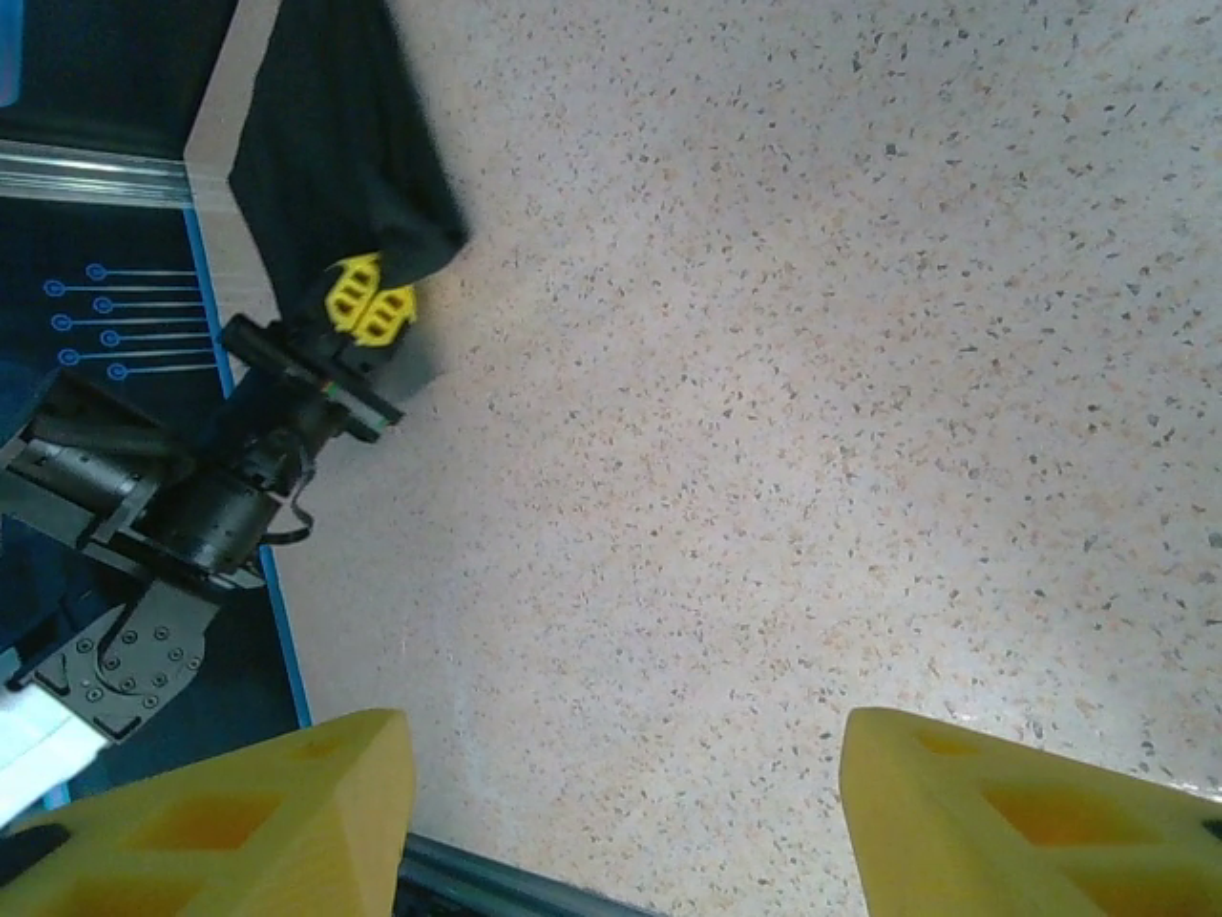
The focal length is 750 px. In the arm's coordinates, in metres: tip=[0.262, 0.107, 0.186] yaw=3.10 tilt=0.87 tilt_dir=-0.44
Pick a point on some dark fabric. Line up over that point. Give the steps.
Dark fabric: at (337, 176)
Spot straight below the gripper: (1080, 515)
Offset right in the picture ~ -0.392 m
Offset up in the picture ~ 0.152 m
Picture right, in the arm's axes = (cos(yaw), sin(yaw)) = (cos(3.10), sin(3.10)) = (-0.999, 0.042)
Picture up, in the arm's axes = (-sin(yaw), cos(yaw)) = (-0.042, -0.999)
Move = offset right * picture right + offset up * picture up = -0.392 * (-0.999, 0.042) + 0.152 * (-0.042, -0.999) = (0.385, -0.168) m
Target = tip + move = (0.262, 0.107) + (0.385, -0.168) = (0.647, -0.061) m
Length of the move = sqrt(0.385**2 + (-0.168)**2) = 0.420 m
Lined up before the move (within 0.02 m)? 0.420 >= 0.02, so no
